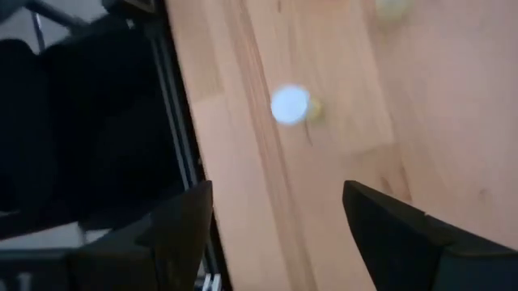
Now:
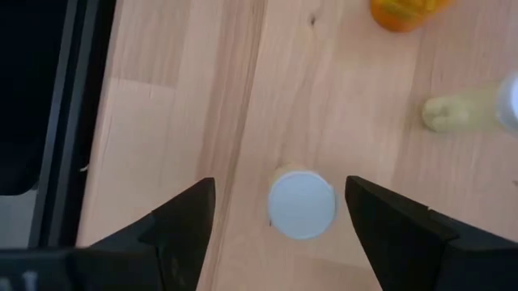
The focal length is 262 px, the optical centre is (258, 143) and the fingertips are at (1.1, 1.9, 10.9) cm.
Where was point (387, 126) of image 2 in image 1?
[357, 37]
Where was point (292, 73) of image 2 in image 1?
[281, 43]
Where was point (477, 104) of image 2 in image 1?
out of view
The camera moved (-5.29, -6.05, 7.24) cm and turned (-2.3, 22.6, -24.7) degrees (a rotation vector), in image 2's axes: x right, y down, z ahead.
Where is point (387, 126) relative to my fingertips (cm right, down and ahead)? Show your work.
In image 1: (357, 37)
Lens distortion: small
Without the rotation = (357, 37) rotated by (2.3, -22.6, 24.7) degrees = (287, 62)
Parallax in x = 287 - 387 = -100 px
Pixels from centre = 287 - 258 = 29 px
Depth = (focal length × move right - pixels from centre × move ahead) / parallax = (262 × (-5.29) - 29 × 7.24) / (-100) = (-1385.98 - 209.96) / (-100) = -1595.94 / (-100) = 16.0 cm
Right of the camera = (x - centre x) × depth / focal length = (387 - 258) × 16.0 / 262 = 7.9 cm
Down from the camera = (y - centre y) × depth / focal length = (126 - 143) × 16.0 / 262 = -1.0 cm
Offset = (right, down, depth) - fingertips = (7.9, -1.0, 16.0) - (1.1, 1.9, 10.9) = (6.8, -2.9, 5.1) cm
Between the fingers? no
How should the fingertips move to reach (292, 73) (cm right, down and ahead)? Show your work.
In image 1: (281, 43)
Lens distortion: small
Without the rotation = (281, 43) rotated by (2.3, -22.6, 24.7) degrees = (222, 27)
Parallax in x = 222 - 292 = -70 px
Pixels from centre = 222 - 258 = -36 px
Depth = (focal length × move right - pixels from centre × move ahead) / parallax = (262 × (-5.29) - (-36) × 7.24) / (-70) = (-1385.98 - (-260.64)) / (-70) = -1125.34 / (-70) = 16.1 cm
Right of the camera = (x - centre x) × depth / focal length = (292 - 258) × 16.1 / 262 = 2.1 cm
Down from the camera = (y - centre y) × depth / focal length = (73 - 143) × 16.1 / 262 = -4.3 cm
Offset = (right, down, depth) - fingertips = (2.1, -4.3, 16.1) - (1.1, 1.9, 10.9) = (1.0, -6.2, 5.2) cm
Between the fingers? no
